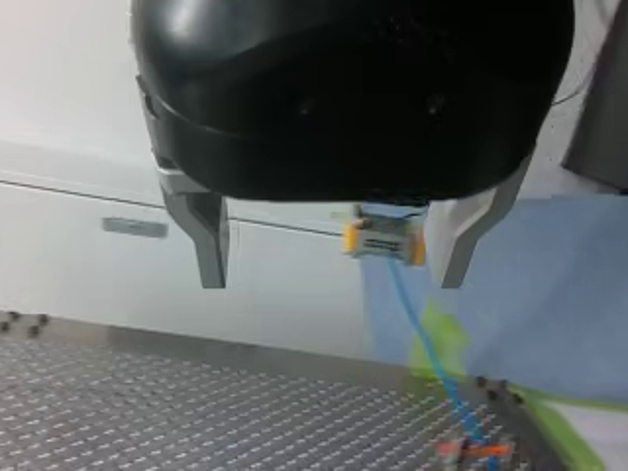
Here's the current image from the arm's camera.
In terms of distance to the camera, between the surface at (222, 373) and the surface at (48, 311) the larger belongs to the surface at (48, 311).
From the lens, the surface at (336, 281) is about 1.15 m away.
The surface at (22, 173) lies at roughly 1.06 m from the camera.
